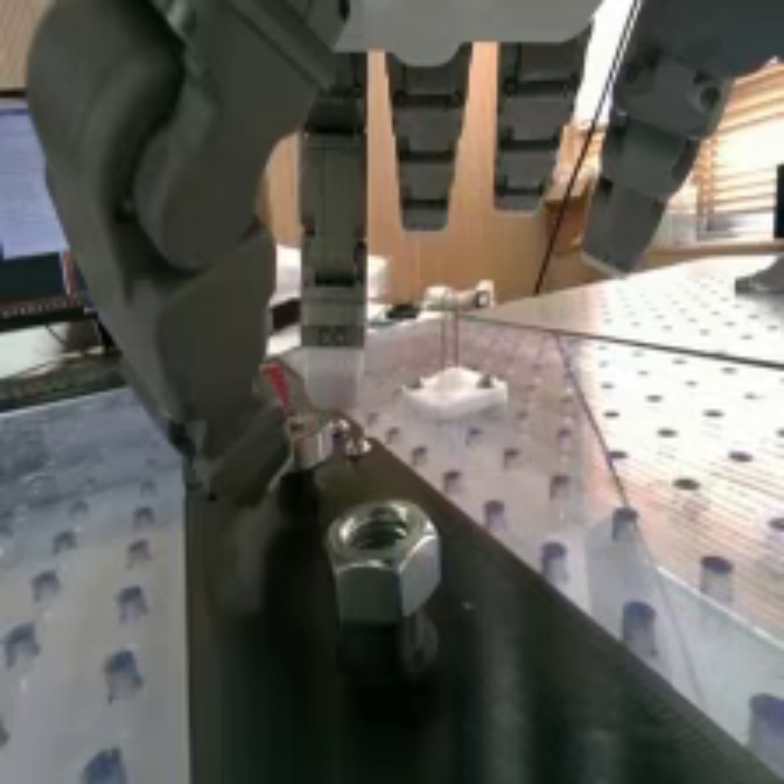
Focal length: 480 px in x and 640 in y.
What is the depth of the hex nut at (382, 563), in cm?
7.9
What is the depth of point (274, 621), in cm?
9.8
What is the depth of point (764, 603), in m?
0.10
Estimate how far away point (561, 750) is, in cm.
6.7
